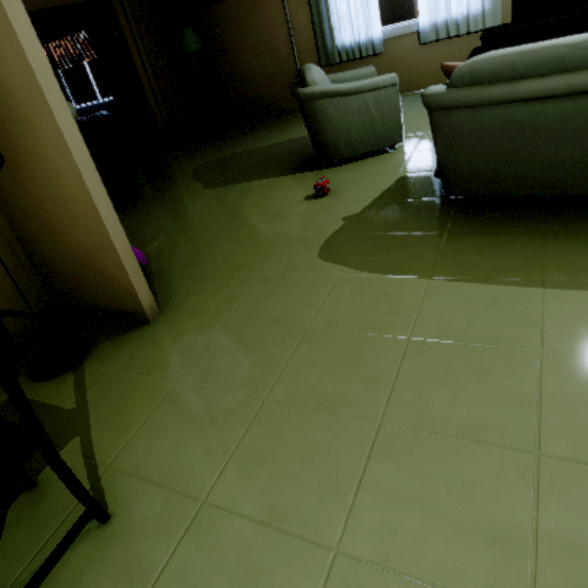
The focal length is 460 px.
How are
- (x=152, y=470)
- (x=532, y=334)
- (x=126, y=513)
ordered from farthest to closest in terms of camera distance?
(x=532, y=334)
(x=152, y=470)
(x=126, y=513)

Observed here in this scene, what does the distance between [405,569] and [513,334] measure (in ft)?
3.58

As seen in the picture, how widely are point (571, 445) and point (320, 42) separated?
6.01 meters

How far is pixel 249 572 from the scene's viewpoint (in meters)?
1.42

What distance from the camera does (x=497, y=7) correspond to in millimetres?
5273

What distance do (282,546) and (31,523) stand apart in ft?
3.30

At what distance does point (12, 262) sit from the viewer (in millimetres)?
2815

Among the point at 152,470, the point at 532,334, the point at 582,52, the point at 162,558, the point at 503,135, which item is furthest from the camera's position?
the point at 503,135

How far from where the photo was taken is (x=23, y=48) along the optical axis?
1.92 m

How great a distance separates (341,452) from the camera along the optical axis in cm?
172

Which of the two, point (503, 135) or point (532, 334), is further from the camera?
point (503, 135)

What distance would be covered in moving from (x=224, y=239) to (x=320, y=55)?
13.3ft

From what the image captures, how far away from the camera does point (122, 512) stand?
1.68 meters

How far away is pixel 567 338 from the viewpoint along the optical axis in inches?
77.2

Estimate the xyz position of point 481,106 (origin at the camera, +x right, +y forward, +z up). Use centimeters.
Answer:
(102, 262, 104)

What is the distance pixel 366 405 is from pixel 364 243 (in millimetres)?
1355

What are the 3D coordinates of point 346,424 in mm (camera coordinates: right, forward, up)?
(190, 1822, -494)

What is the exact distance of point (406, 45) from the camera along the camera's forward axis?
585 cm

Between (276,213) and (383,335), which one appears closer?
(383,335)

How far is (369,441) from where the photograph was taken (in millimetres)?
1736

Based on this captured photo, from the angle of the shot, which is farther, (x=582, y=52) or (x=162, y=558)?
(x=582, y=52)

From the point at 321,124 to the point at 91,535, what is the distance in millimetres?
3561

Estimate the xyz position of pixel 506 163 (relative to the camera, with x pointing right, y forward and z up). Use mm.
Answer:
(1212, 2788, 758)
